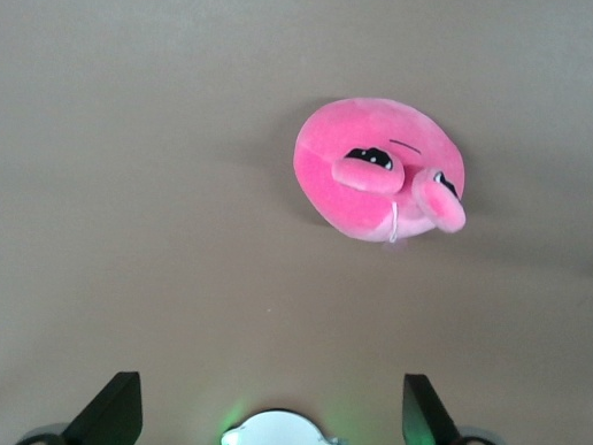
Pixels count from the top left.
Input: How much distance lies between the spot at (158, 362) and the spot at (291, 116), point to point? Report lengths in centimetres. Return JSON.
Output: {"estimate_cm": 42.0}
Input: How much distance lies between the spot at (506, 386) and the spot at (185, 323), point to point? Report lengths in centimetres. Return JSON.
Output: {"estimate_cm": 47.3}
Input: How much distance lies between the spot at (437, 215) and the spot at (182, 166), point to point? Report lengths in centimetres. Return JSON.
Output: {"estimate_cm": 33.4}
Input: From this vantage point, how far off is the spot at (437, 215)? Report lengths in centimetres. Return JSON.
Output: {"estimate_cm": 38.1}
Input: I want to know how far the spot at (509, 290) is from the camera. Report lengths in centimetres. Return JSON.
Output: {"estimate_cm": 58.3}
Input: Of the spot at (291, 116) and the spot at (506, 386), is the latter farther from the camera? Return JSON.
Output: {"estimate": true}
